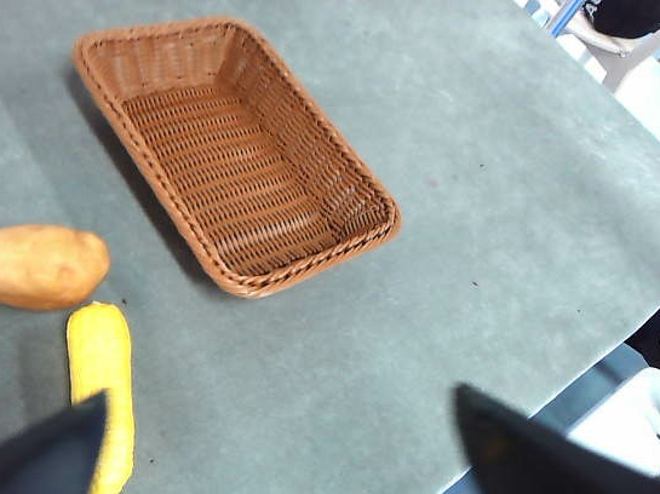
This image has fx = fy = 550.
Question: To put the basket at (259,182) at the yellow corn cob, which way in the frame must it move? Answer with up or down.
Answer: down

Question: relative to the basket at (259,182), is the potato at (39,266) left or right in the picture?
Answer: left

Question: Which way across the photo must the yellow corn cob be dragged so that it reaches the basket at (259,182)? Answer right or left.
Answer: right

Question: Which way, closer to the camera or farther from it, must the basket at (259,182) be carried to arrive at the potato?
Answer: closer

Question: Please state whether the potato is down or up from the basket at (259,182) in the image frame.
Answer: down

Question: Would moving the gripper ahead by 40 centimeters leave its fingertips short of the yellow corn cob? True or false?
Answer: false

